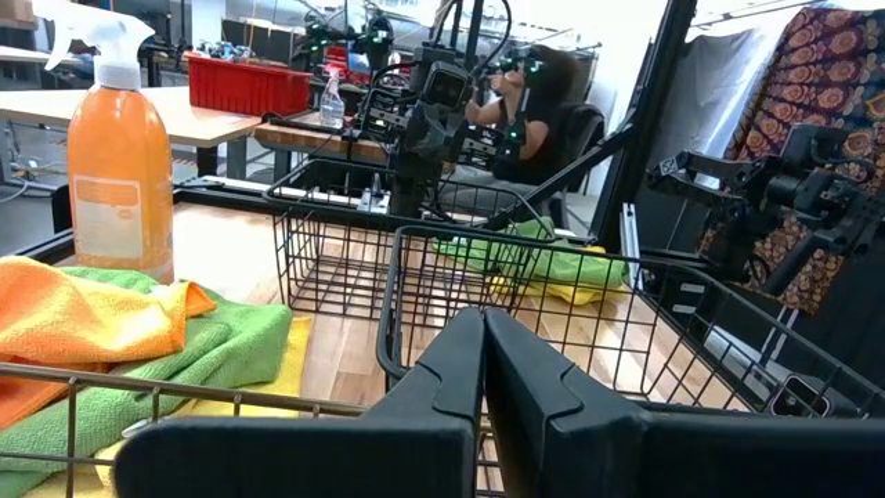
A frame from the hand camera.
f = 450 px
Select the object farther from the gripper's fingertips: the green towel at (235, 338) or the orange spray bottle. Return JSON. Answer: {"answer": "orange spray bottle"}
In this gripper-camera shot, is the cloth at (80, 324) positioned more than 61cm from the fingertips, measured point to point? Return JSON. Answer: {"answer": false}
